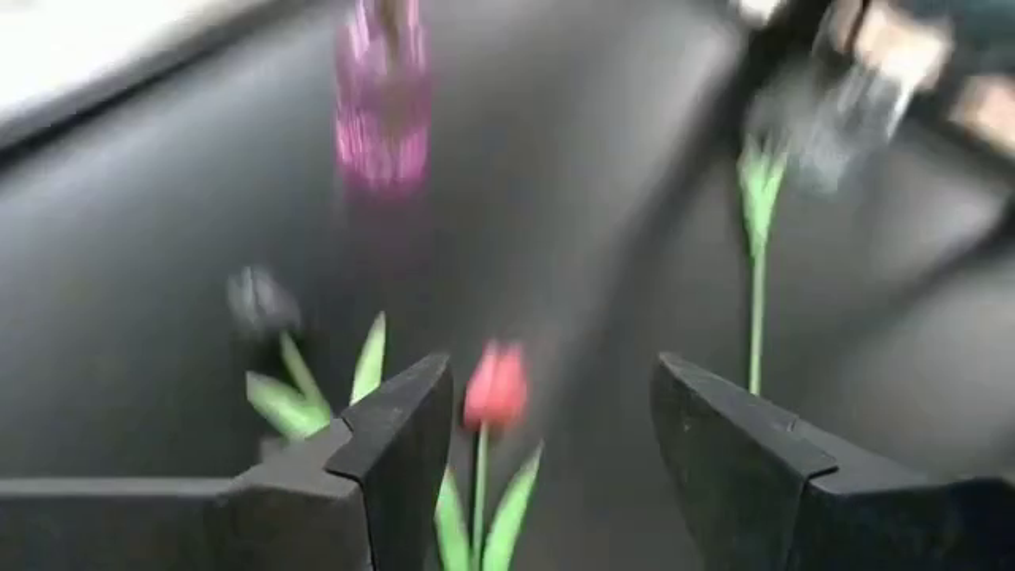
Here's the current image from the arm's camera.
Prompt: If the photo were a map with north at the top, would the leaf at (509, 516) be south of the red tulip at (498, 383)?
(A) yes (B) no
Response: A

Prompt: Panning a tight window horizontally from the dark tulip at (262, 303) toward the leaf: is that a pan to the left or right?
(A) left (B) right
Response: B

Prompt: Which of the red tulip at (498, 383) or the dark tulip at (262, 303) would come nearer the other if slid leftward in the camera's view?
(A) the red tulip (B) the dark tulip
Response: A

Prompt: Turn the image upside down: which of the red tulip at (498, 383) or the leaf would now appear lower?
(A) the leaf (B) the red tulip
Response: B

